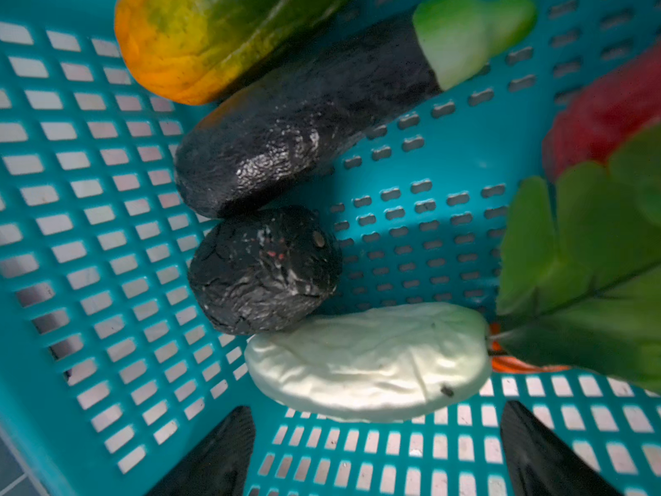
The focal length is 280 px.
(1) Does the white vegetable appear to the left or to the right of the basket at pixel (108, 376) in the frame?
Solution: right
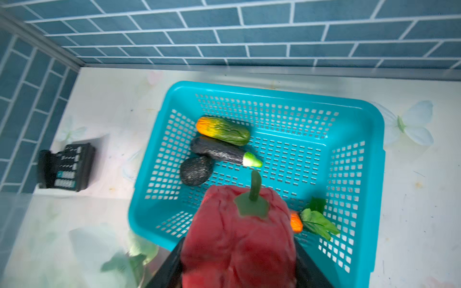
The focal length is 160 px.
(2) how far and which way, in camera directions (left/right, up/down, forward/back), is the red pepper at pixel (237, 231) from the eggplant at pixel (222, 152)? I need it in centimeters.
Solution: 3 to the right, 3 down, 26 back
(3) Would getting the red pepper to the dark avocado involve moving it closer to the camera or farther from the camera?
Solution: farther
